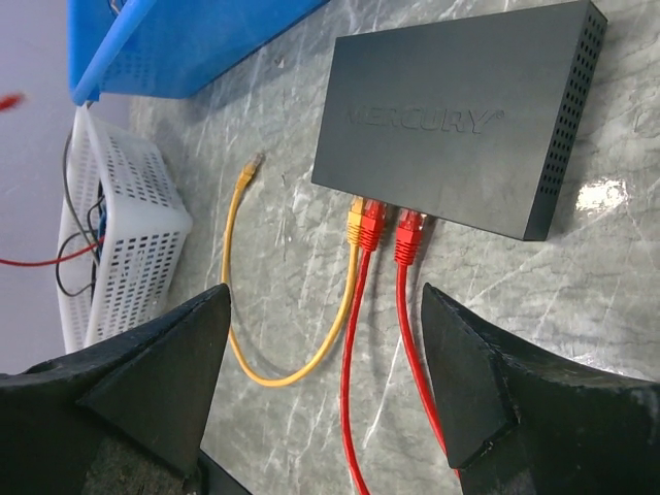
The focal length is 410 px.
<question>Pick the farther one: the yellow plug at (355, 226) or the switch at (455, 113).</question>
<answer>yellow plug</answer>
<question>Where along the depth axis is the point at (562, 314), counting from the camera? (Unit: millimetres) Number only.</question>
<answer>189</answer>
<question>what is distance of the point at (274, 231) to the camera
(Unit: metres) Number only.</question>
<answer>0.37</answer>
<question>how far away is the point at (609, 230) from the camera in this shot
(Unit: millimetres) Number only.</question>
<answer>175</answer>
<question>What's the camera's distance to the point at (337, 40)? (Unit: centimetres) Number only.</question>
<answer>27</answer>
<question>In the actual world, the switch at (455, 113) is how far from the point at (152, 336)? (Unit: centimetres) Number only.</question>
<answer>17</answer>
